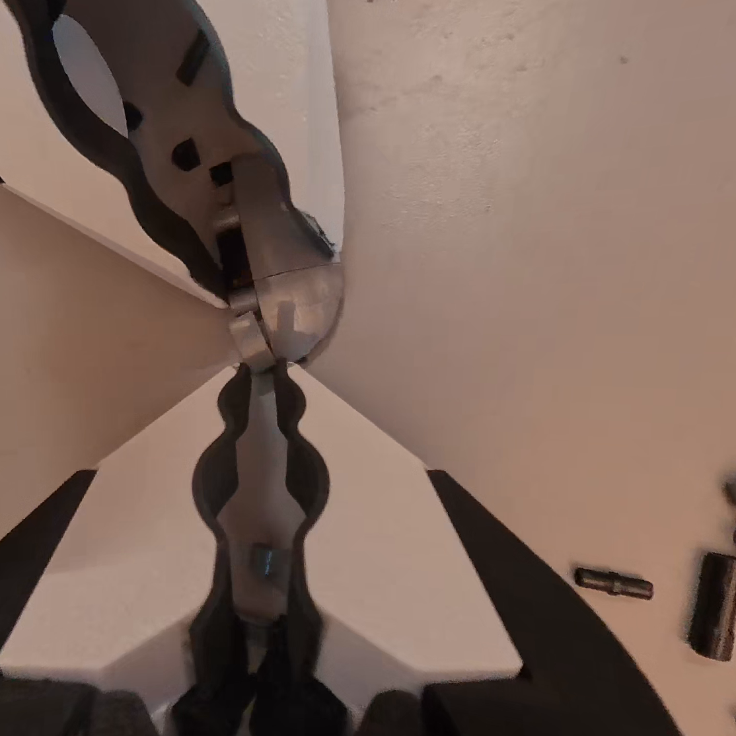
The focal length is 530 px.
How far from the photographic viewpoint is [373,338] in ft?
0.518

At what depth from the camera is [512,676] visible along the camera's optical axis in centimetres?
6.5

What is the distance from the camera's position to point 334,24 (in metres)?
0.167

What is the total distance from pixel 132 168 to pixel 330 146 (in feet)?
0.147

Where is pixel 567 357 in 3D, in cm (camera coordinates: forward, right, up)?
(15.4, 5.0, 0.2)

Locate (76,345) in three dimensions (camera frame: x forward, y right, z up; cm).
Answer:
(16.4, -9.7, 0.8)

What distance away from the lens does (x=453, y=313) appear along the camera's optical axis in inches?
6.18

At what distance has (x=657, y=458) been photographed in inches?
5.90

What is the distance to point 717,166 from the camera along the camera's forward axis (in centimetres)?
15.6

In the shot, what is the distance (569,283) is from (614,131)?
0.040 m

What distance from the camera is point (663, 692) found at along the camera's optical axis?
14.4 cm

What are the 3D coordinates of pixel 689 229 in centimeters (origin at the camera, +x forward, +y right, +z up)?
(15.5, 7.6, 3.3)

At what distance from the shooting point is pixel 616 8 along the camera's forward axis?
161 mm

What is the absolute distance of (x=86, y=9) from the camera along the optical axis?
17.4 centimetres

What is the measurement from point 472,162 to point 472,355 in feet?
0.172
